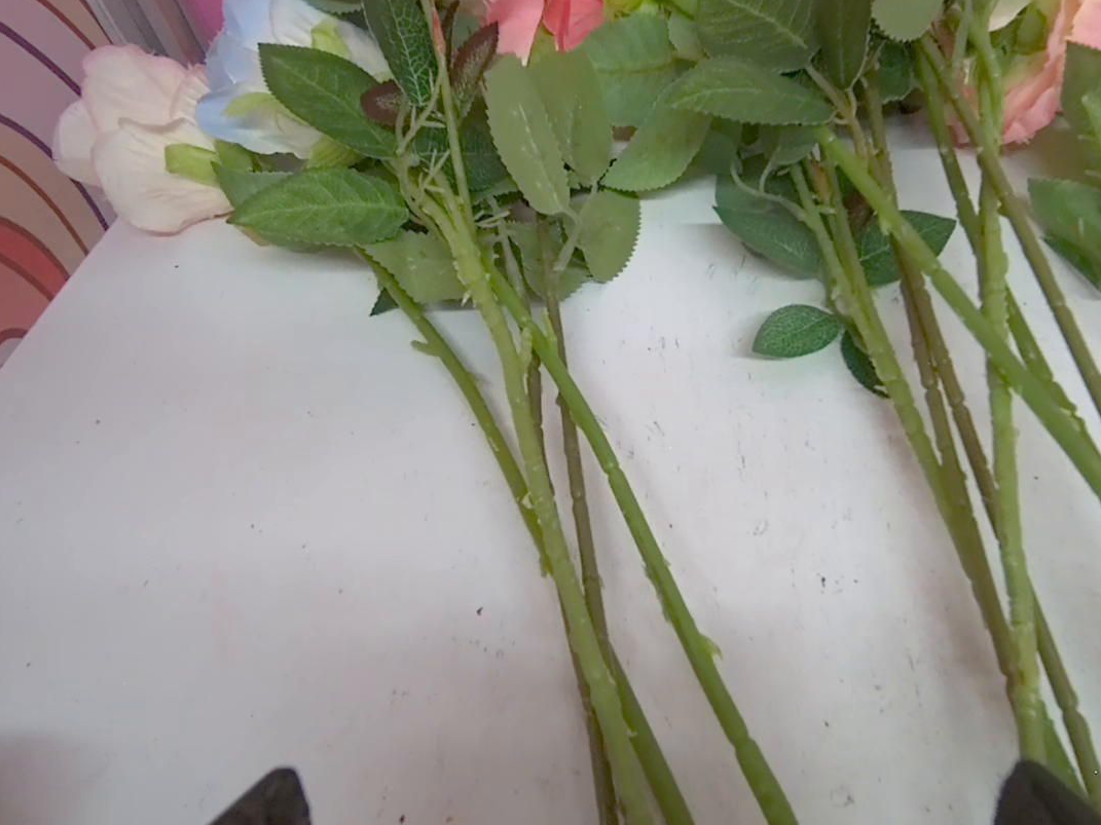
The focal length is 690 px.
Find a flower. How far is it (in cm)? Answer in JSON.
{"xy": [129, 119], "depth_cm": 25.2}
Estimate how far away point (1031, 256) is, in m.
0.200
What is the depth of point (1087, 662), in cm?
16.2
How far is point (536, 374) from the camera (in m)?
0.201
